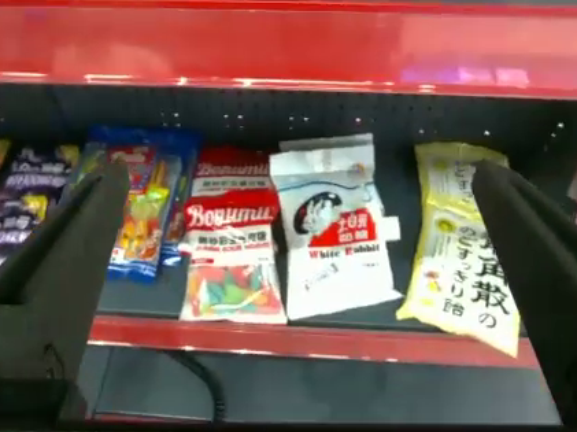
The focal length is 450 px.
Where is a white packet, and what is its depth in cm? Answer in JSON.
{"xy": [340, 277], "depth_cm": 55.3}
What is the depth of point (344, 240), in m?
0.57
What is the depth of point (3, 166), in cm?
69.7
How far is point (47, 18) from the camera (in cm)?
20.9
